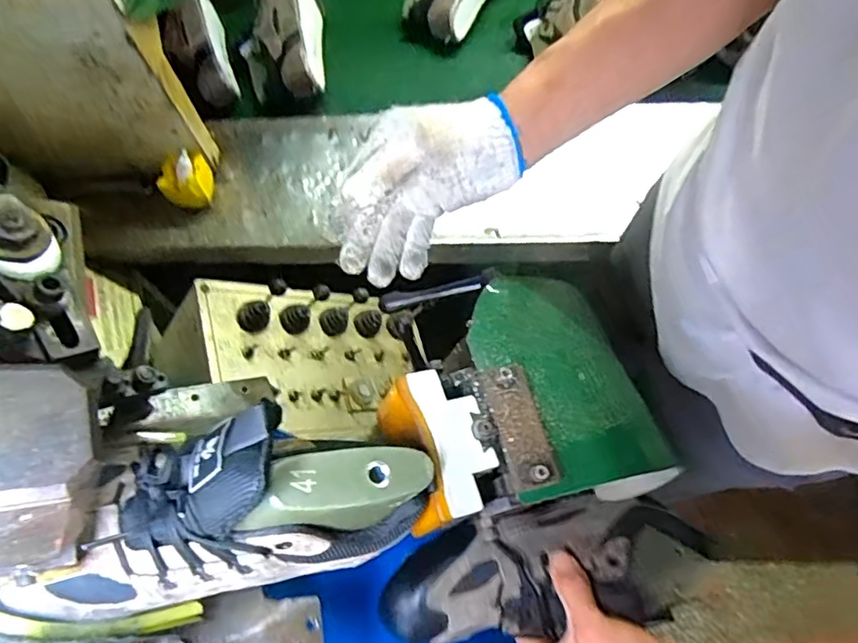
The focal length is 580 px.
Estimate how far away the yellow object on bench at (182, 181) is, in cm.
84.0
